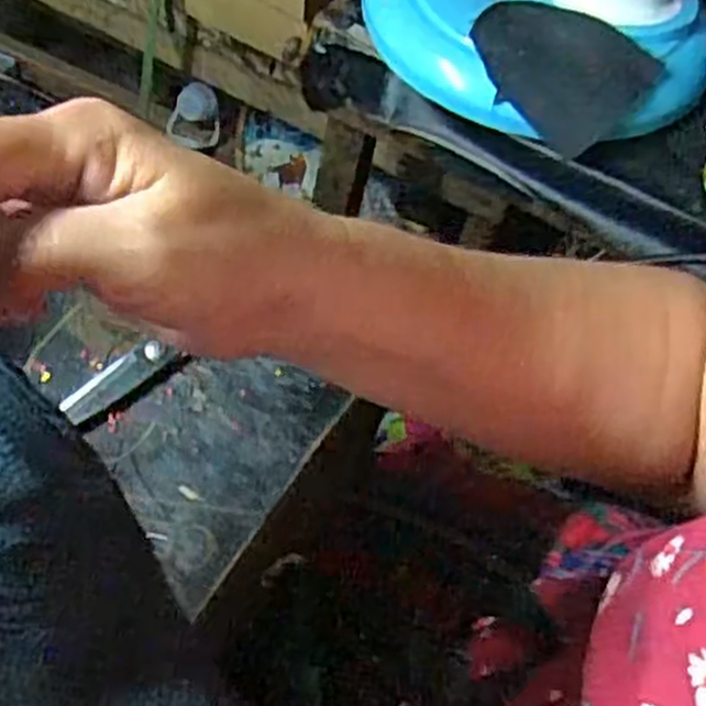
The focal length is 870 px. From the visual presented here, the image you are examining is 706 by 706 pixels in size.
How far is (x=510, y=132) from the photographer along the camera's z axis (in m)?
0.69

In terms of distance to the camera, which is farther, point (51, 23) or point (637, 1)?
point (51, 23)

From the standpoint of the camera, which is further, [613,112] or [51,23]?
[51,23]

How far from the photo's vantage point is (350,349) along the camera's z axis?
0.911 feet

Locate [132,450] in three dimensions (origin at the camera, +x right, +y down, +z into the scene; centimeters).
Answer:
(-10.0, 4.3, 38.8)

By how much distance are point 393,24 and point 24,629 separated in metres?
0.64

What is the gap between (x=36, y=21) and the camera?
1451 millimetres

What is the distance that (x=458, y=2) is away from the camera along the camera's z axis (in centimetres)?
70.2

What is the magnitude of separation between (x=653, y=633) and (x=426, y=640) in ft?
0.57

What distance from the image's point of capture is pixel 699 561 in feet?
0.92

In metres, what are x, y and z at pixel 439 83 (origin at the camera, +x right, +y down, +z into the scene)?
(0.067, -0.217, 0.691)

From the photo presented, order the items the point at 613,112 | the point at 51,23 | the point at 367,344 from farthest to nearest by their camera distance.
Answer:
the point at 51,23, the point at 613,112, the point at 367,344

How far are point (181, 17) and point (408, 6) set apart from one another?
1.515 ft

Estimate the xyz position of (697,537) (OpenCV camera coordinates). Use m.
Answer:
(0.106, 0.056, 0.292)

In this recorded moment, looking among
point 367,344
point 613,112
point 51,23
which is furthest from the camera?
point 51,23

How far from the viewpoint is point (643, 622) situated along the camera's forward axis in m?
0.29

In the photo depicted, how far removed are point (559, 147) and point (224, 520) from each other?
442mm

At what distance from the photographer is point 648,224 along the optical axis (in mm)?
687

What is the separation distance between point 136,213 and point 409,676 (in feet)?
0.95

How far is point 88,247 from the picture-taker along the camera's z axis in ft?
0.67

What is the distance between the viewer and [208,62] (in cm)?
106.2

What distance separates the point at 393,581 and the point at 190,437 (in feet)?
0.45
